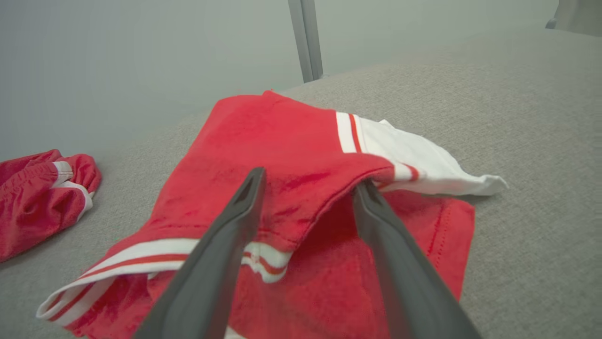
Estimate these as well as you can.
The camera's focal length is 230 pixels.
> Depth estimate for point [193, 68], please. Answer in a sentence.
It's roughly 620 mm from the lens.
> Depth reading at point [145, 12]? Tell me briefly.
Looks like 520 mm.
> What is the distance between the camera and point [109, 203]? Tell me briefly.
About 243 mm.
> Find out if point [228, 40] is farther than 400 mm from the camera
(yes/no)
Yes.
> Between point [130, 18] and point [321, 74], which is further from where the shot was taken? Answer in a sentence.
That's point [321, 74].
